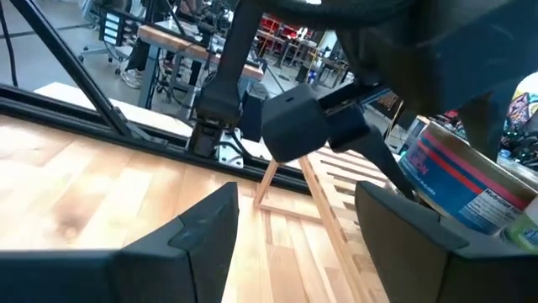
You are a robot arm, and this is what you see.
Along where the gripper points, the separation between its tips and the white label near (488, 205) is 5 cm.
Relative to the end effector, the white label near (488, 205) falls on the right.
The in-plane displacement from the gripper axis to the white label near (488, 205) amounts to 12 cm to the right and 3 cm down.
